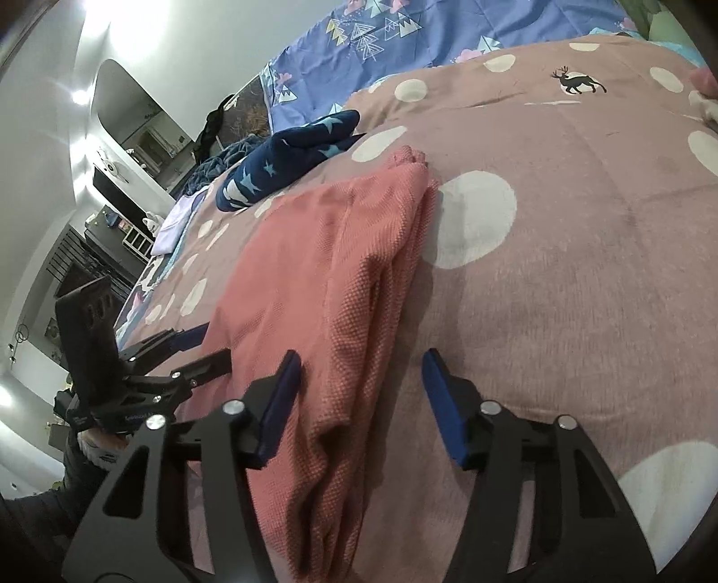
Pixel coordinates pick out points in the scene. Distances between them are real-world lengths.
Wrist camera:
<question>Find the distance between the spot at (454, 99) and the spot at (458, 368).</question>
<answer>about 48.2 centimeters</answer>
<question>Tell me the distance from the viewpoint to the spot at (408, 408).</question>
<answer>about 10.0 centimeters</answer>
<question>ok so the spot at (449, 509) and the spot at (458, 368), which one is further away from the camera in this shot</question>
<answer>the spot at (458, 368)</answer>
